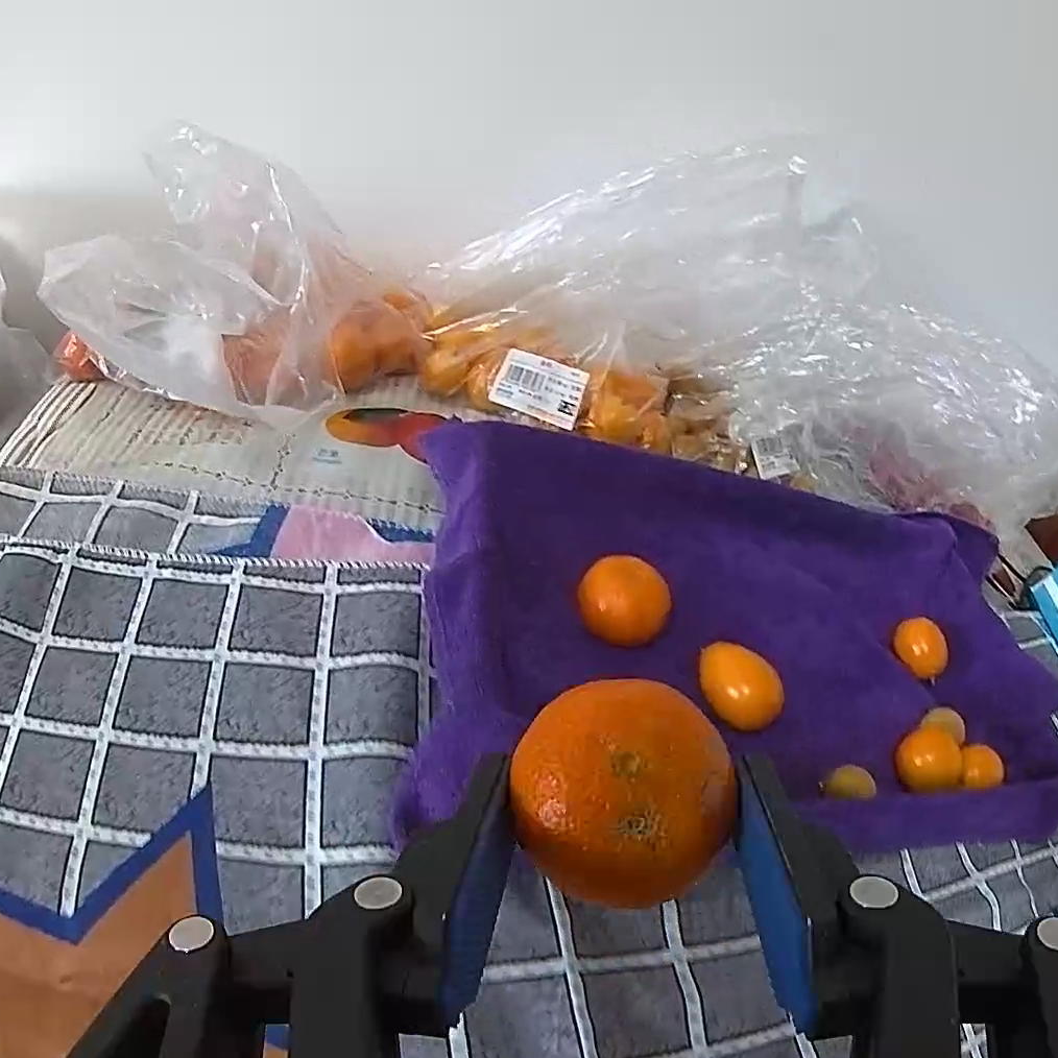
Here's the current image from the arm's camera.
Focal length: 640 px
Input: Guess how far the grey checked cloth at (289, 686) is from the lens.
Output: Somewhere near 21.3 cm.
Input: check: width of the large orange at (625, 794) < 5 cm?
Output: yes
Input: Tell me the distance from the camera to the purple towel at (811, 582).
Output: The camera is 36.3 cm from the purple towel at (811, 582).
